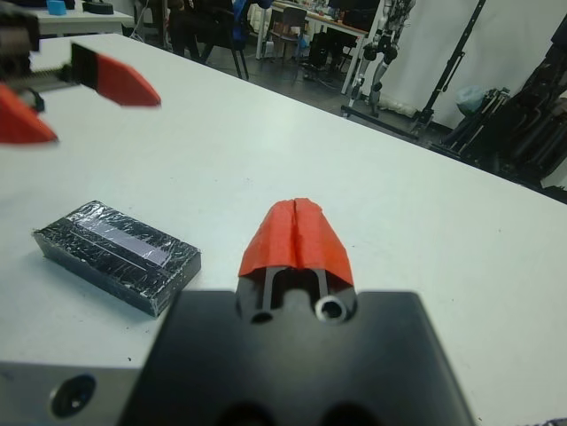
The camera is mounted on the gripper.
**Would the box make it through a 3 centimetres-wide passage?**
No.

**What is the longest dimension of the box? I need it in cm. No need to be exact. Don't use digits.**
Eleven centimetres.

**What's the distance from my viewpoint to the box? I need it in cm. No need to be exact. Don't use digits.**
Twenty centimetres.

